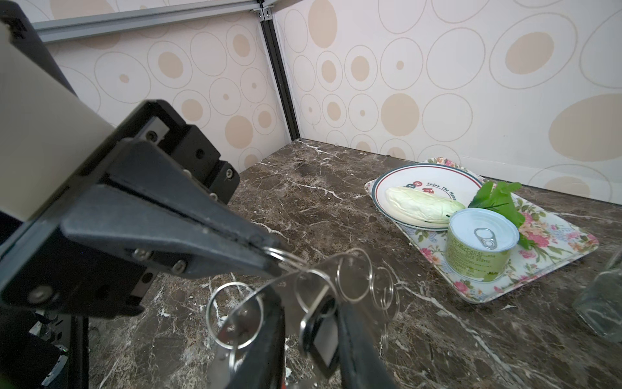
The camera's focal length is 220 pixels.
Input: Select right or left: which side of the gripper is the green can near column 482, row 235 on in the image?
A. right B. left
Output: A
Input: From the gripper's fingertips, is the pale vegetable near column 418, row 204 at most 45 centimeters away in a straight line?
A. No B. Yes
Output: B
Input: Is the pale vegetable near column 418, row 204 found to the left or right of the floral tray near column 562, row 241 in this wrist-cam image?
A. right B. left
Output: B
